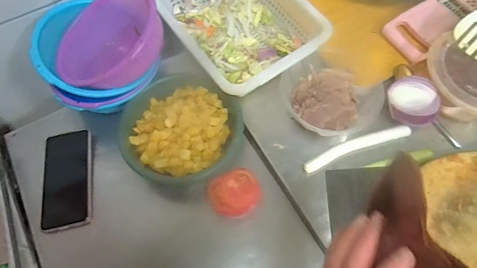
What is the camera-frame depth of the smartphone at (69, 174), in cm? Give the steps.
Edges: (69, 132), (65, 228)
True span parallel to the image plane ~ 16.1 cm
Span in pixels = sqrt((69 - 65)**2 + (228 - 132)**2) = 96 px
Focal length ~ 360 px
Depth = focal length * true span / span in pixels = 360 * 16.1 / 96 = 60.4 cm
